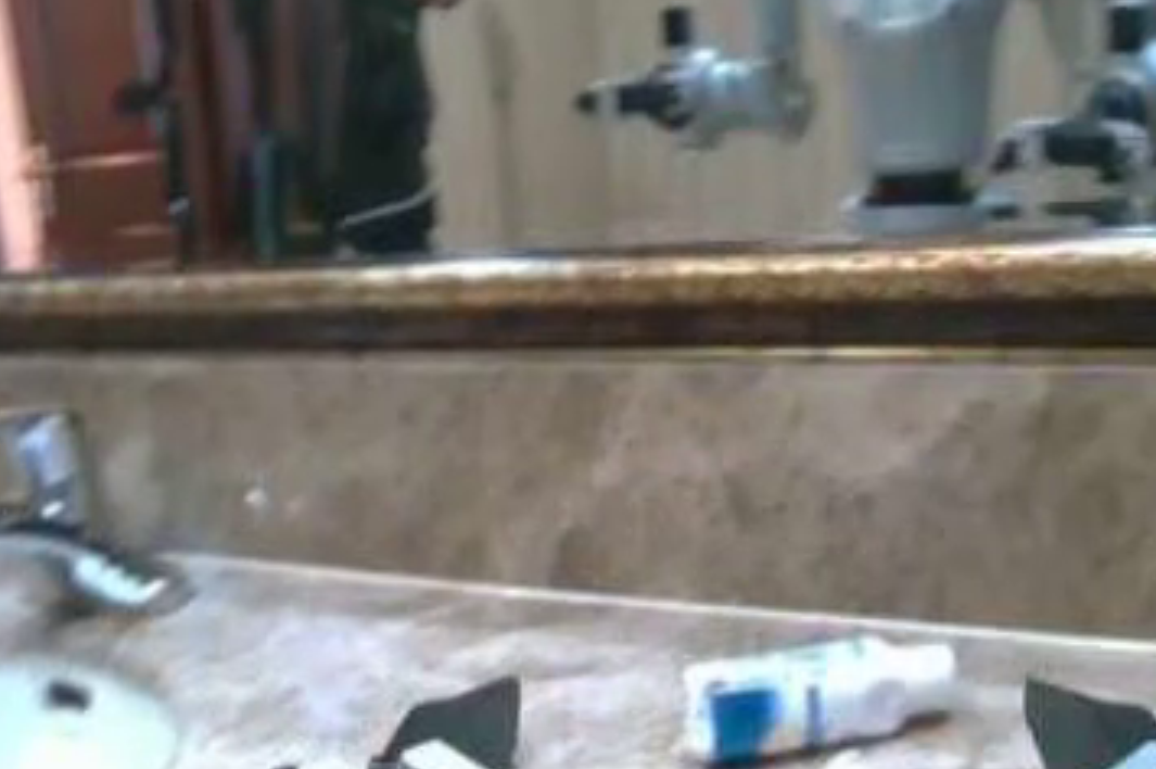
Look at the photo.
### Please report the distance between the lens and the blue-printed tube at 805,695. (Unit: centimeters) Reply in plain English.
The distance from the camera to the blue-printed tube at 805,695 is 53.7 centimeters.

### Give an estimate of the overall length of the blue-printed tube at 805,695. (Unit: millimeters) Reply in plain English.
In real life, the blue-printed tube at 805,695 is about 142 millimeters long.

